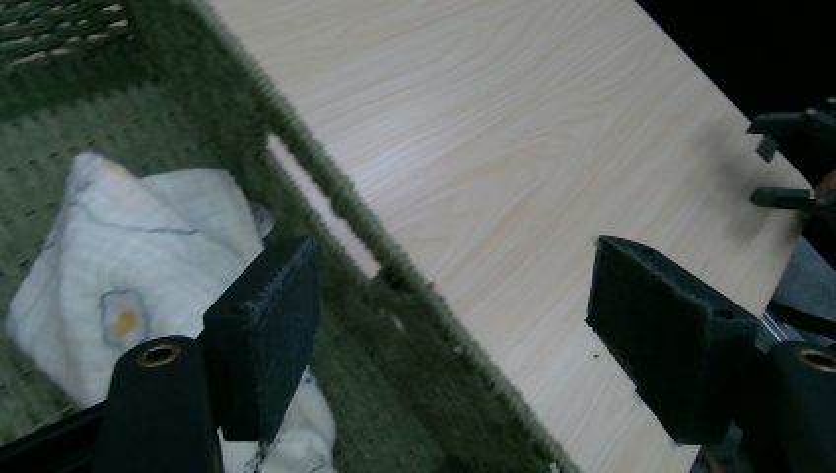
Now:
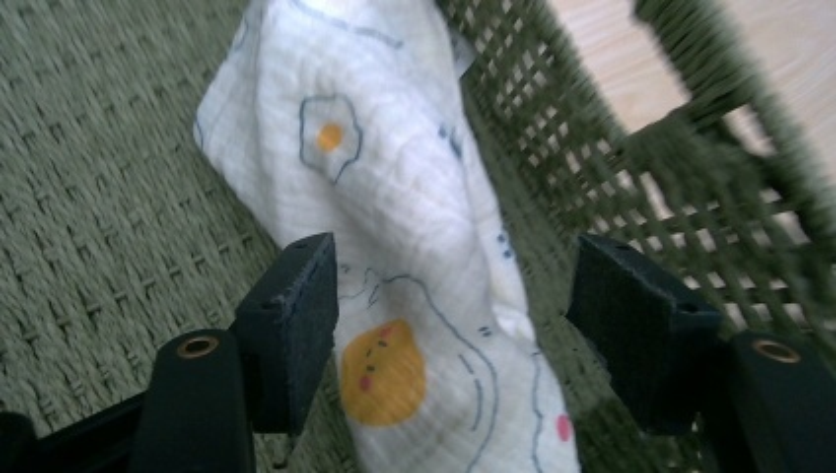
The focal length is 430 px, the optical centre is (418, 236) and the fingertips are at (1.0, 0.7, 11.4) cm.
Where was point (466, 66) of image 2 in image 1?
[269, 225]
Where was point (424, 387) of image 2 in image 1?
out of view
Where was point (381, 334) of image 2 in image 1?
out of view
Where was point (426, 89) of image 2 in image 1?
[214, 267]
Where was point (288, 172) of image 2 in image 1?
[93, 353]
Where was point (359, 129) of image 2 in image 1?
[147, 315]
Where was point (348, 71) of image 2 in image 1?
[137, 270]
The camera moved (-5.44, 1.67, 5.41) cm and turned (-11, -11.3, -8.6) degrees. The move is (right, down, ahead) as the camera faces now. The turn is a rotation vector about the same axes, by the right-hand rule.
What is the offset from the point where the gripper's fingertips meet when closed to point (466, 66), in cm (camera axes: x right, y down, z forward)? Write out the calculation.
Match in image 1: (269, 225)
Lens distortion: small
Without the rotation = (269, 225) rotated by (11, 11.3, 8.6) degrees = (366, 128)
Parallax in x = 366 − 466 = -100 px
Pixels from centre = 366 − 418 = -52 px
Depth = (focal length × move right − pixels from centre × move ahead) ÷ parallax = (430 × (-5.44) − (-52) × 5.41) ÷ (-100) = (-2339.2 − (-281.32)) ÷ (-100) = -2057.88 ÷ (-100) = 20.6 cm
Right of the camera = (x − centre x) × depth ÷ focal length = (466 − 418) × 20.6 ÷ 430 = 2.3 cm
Down from the camera = (y − centre y) × depth ÷ focal length = (66 − 236) × 20.6 ÷ 430 = -8.1 cm
Offset = (right, down, depth) − fingertips = (2.3, -8.1, 20.6) − (1.0, 0.7, 11.4) = (1.3, -8.8, 9.2) cm
Would the fingertips close on that exact spot? no
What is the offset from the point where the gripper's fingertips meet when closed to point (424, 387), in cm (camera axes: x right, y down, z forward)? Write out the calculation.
Match in image 1: out of view, so can't triangulate
Depth ≈ 13.2 cm
Right of the camera = (x − centre x) × depth ÷ focal length = (424 − 418) × 13.2 ÷ 430 = 0.2 cm
Down from the camera = (y − centre y) × depth ÷ focal length = (387 − 236) × 13.2 ÷ 430 = 4.6 cm
Offset = (right, down, depth) − fingertips = (0.2, 4.6, 13.2) − (1.0, 0.7, 11.4) = (-0.8, 3.9, 1.8) cm
Would the fingertips close on that exact spot? no
